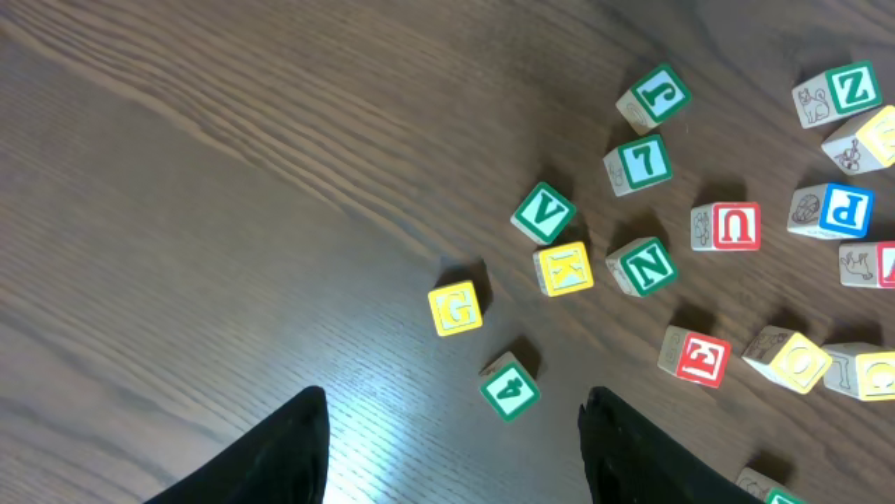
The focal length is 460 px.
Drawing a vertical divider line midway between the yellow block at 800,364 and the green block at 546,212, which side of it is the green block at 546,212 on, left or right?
left

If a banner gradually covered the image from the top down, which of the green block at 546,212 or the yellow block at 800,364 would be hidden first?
the green block

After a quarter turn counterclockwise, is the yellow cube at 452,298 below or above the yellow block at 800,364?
below

